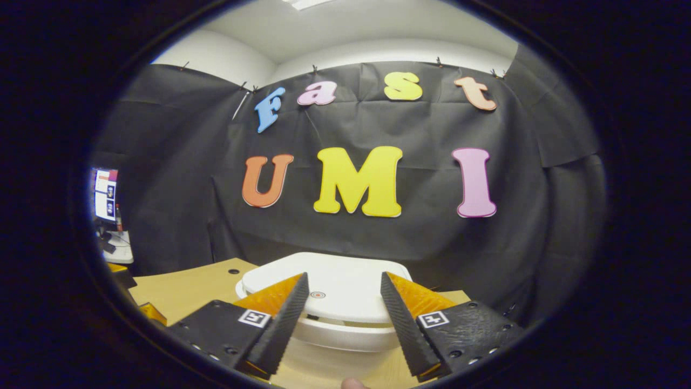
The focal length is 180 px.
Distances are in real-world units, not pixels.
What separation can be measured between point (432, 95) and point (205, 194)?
148.2 cm

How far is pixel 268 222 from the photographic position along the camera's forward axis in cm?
76.6

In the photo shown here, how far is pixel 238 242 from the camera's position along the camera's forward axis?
81.8 cm

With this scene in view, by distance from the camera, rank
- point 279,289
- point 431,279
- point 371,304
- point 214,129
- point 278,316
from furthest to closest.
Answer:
point 214,129
point 431,279
point 371,304
point 279,289
point 278,316

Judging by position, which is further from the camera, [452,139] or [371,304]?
[452,139]

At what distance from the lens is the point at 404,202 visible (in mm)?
620

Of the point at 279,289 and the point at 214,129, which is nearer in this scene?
the point at 279,289

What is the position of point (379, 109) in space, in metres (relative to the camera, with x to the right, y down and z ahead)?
(0.147, -0.490, 0.696)

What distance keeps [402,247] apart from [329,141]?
60.2cm

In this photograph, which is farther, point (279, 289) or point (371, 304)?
point (371, 304)

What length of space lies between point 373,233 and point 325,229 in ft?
0.651

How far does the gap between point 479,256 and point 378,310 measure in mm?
630

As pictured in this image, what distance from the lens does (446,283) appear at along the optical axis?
0.539m

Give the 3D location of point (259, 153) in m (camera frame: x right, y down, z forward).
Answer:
(-0.499, -0.308, 0.849)

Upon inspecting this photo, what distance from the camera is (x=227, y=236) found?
0.849 meters

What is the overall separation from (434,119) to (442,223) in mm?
506

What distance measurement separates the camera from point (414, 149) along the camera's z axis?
628 mm

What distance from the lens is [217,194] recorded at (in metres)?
0.888

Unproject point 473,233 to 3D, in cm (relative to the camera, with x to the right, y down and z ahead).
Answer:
(47.0, 13.6, 50.8)

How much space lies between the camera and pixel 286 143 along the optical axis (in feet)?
2.662

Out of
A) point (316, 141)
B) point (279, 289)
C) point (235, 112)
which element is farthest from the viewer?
point (235, 112)

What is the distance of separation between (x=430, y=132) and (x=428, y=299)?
0.726m

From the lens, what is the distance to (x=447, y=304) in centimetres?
7.5
